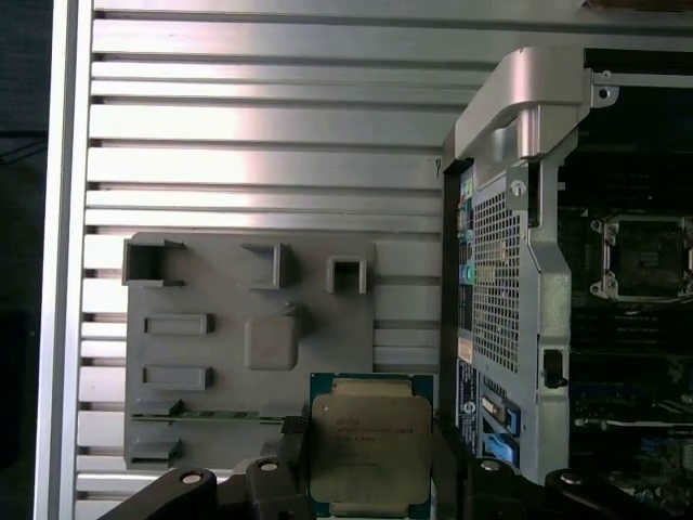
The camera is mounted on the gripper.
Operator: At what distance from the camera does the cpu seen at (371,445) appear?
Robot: Roughly 15.0 centimeters.
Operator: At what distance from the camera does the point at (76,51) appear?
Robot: Roughly 39.7 centimeters.
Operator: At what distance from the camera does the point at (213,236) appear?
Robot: Roughly 38.4 centimeters.
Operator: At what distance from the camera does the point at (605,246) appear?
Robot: Roughly 36.8 centimeters.
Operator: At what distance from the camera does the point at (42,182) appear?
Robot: Roughly 126.0 centimeters.
